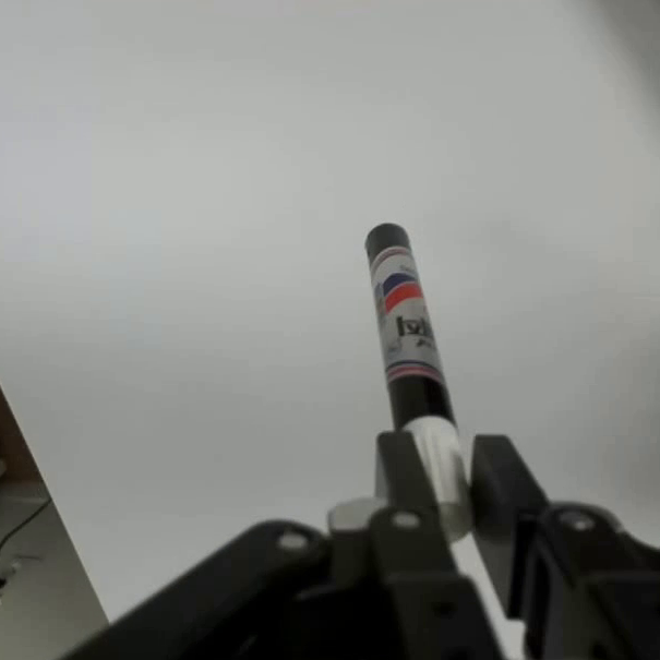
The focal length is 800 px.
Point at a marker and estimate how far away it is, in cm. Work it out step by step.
Pixel: (419, 402)
Opposite edges: (388, 389), (443, 377)
Apparent span = √((443 − 388)² + (389 − 377)²) = 56 px
Physical span ≈ 1.3 cm
Depth = focal length × physical span / apparent span = 800 × 1.3 / 56 = 18.6 cm
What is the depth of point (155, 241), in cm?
50.1
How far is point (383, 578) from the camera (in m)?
0.11
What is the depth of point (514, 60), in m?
0.38
